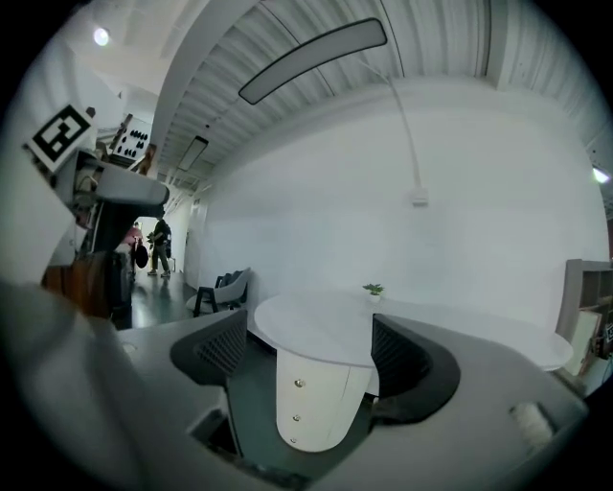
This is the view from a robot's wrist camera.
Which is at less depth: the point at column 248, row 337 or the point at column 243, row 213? The point at column 248, row 337 is closest.
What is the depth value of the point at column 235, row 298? Depth: 107.2cm.
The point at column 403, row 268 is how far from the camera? The depth is 67.1cm.
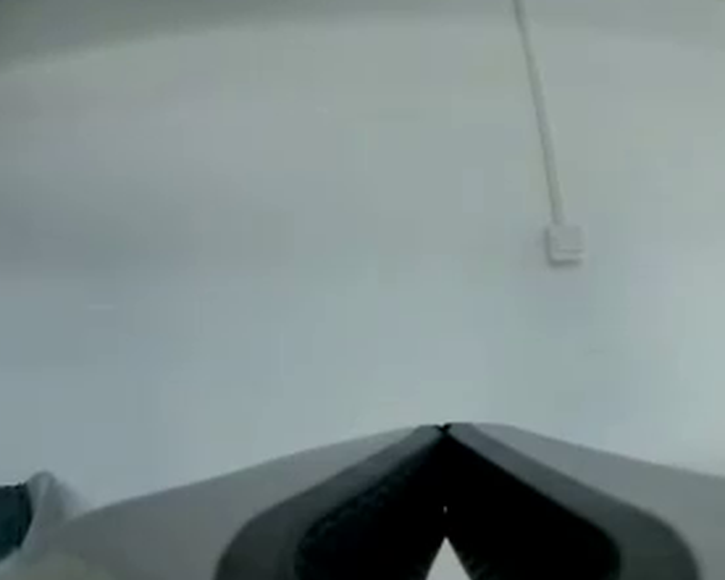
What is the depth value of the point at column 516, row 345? Depth: 86.1cm.
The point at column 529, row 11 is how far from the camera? The depth is 95.7cm.
